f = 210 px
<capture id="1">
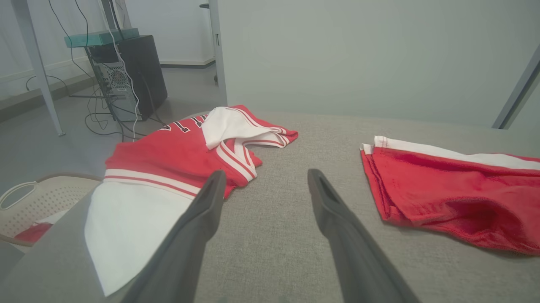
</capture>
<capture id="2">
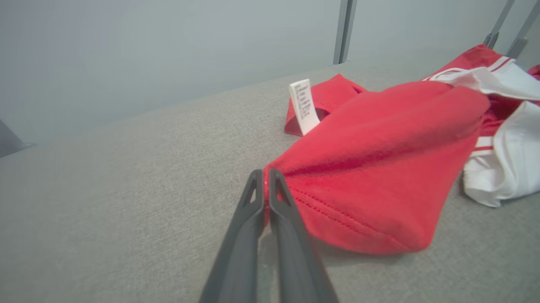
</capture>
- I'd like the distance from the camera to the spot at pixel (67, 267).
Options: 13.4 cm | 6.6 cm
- 13.4 cm
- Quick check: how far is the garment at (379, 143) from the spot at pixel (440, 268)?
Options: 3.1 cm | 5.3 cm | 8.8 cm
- 8.8 cm
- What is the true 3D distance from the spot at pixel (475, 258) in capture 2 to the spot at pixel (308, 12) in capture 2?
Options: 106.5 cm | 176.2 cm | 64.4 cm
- 64.4 cm
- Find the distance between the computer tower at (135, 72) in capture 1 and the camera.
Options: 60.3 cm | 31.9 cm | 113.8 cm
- 113.8 cm
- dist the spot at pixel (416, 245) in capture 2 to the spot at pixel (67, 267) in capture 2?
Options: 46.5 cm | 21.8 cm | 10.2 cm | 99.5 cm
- 21.8 cm
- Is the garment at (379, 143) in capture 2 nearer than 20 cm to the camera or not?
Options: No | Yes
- Yes
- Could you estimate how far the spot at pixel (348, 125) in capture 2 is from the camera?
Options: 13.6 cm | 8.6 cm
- 13.6 cm
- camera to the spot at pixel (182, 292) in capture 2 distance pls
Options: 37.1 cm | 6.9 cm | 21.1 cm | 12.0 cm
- 12.0 cm
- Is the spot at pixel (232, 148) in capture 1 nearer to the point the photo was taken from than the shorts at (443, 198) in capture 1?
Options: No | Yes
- No
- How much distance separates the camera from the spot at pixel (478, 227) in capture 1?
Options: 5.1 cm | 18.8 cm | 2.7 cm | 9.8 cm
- 18.8 cm
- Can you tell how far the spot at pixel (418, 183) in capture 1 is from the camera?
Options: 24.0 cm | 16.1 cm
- 24.0 cm
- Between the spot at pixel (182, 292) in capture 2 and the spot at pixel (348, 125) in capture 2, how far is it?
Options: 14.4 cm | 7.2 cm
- 14.4 cm
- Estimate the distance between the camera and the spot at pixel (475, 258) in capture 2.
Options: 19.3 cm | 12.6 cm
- 12.6 cm
